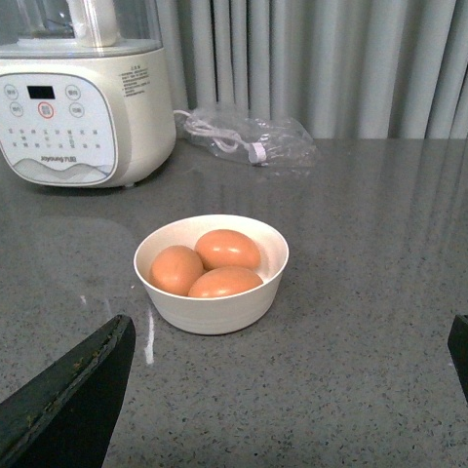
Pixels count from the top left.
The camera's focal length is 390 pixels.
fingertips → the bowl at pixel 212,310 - 16 centimeters.
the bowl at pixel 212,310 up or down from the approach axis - Down.
